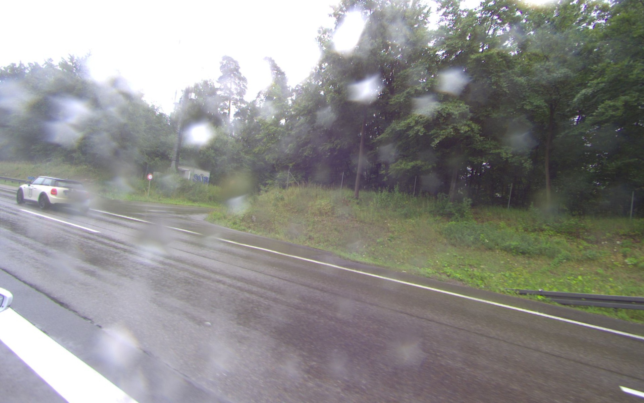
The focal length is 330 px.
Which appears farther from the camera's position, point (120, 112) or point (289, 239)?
point (120, 112)

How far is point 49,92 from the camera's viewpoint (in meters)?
43.5

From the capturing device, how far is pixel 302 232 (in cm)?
1562

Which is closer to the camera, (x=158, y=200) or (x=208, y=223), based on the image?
(x=208, y=223)

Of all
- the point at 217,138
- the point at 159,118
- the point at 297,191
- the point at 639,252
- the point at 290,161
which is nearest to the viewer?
the point at 639,252

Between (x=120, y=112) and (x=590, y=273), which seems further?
(x=120, y=112)

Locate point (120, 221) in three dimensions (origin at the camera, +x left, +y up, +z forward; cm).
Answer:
(816, -43, 1331)

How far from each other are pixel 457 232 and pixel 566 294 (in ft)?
16.9

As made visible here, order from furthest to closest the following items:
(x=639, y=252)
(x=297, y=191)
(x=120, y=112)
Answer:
1. (x=120, y=112)
2. (x=297, y=191)
3. (x=639, y=252)

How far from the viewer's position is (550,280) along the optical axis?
34.4 feet

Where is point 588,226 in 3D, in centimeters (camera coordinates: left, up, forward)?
(-1134, -66, 1417)

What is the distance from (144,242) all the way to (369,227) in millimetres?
9286

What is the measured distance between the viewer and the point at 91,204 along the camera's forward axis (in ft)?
47.3

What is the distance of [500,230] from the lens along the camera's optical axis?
46.8 feet

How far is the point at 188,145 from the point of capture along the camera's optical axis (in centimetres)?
4823

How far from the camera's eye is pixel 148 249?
823 centimetres

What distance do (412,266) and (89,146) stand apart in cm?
3549

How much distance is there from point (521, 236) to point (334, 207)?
8.25 meters

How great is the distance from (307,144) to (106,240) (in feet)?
66.8

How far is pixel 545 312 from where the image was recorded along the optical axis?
9201 millimetres

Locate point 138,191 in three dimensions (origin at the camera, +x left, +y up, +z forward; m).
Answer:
(19.18, 1.93, 34.34)

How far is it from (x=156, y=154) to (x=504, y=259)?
50066 millimetres

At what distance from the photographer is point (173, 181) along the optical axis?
36307 millimetres
